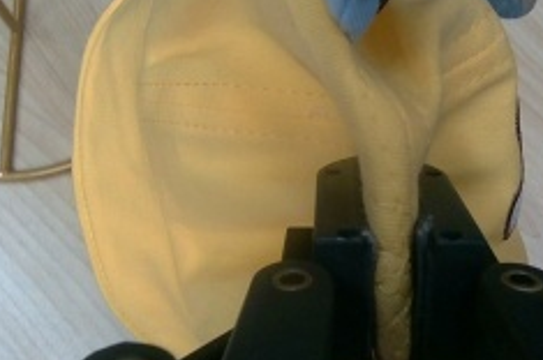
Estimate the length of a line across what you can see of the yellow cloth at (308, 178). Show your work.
Real span ≈ 16.2 cm
Opposite edges: (75, 178), (521, 178)
Span in pixels = 521 - 75 = 446 px
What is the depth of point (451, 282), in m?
0.078
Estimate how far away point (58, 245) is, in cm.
24.1
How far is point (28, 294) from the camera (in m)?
0.234
